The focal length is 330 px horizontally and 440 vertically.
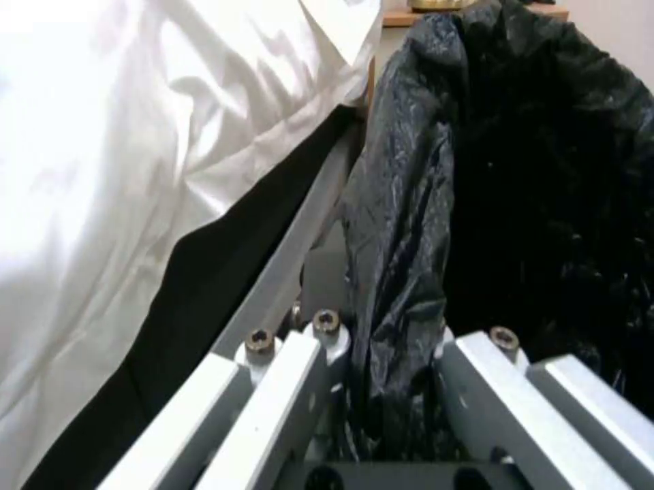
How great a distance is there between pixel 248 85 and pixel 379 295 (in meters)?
0.29

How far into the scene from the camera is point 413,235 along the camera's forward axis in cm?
10.4

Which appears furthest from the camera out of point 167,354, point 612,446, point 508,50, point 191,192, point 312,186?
point 312,186

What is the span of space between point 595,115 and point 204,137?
275mm

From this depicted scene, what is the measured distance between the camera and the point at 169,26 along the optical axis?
25.8cm

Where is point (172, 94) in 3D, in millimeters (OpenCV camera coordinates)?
(-123, -90, 265)

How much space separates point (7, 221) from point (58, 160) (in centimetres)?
3.2

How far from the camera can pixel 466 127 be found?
14.9cm

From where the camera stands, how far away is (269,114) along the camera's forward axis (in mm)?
396

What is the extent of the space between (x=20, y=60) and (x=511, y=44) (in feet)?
0.75

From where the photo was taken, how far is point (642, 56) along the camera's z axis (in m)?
0.89

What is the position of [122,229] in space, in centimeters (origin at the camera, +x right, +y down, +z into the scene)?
(-12.6, -0.6, 20.5)

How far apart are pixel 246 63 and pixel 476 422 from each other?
1.054 ft

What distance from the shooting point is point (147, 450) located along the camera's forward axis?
6.2 centimetres

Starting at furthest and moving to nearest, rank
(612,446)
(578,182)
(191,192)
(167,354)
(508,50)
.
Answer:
(167,354), (191,192), (578,182), (508,50), (612,446)

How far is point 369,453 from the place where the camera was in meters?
0.09

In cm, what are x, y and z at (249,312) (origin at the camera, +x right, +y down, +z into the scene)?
(-11.3, 7.8, 49.0)

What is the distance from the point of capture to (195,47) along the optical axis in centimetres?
27.7

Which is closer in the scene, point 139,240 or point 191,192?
point 139,240

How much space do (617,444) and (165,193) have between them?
0.860ft

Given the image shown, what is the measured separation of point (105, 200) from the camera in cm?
19.0

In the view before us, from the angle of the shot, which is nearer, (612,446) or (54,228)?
(612,446)
